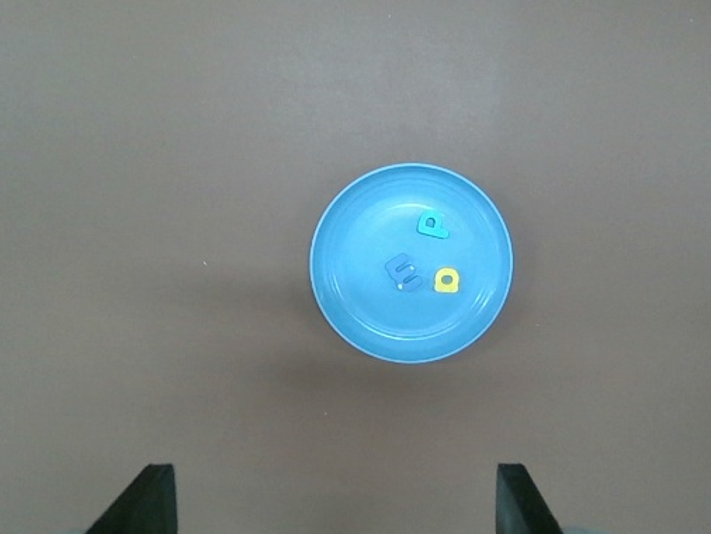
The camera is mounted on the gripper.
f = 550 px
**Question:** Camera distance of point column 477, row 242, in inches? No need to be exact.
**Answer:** Approximately 21 in.

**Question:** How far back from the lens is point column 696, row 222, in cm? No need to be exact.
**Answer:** 54 cm, roughly.

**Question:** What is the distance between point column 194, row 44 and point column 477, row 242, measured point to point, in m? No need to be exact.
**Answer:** It's about 0.34 m.

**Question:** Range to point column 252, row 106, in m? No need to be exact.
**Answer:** Estimated at 0.54 m.

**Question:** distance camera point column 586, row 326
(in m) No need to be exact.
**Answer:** Depth: 0.56 m.

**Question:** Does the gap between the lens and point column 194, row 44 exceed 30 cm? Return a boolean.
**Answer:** true

